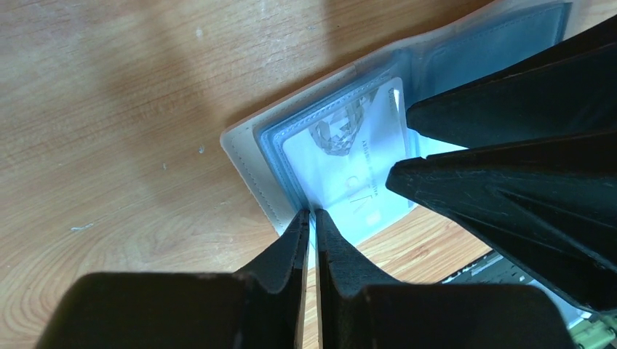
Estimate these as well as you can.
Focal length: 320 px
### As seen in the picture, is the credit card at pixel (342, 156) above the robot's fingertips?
Yes

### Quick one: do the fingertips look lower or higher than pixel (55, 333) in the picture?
Higher

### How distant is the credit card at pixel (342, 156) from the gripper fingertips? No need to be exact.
Around 33 mm

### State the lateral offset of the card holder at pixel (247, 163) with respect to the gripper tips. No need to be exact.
Left by 26 mm

